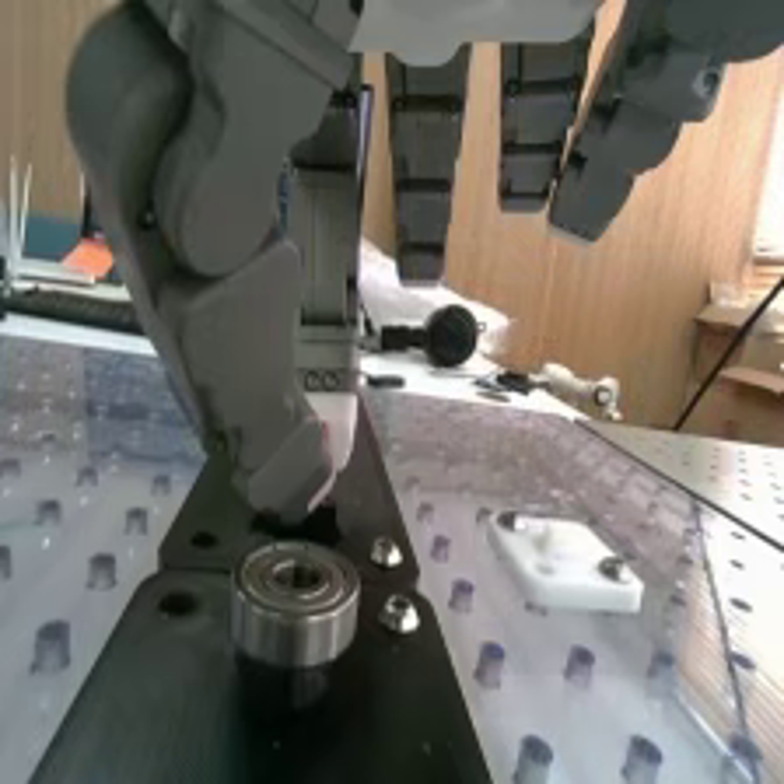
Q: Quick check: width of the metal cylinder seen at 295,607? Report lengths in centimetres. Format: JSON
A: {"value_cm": 2.1}
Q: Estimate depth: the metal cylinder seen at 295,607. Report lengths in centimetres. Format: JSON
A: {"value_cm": 8.1}
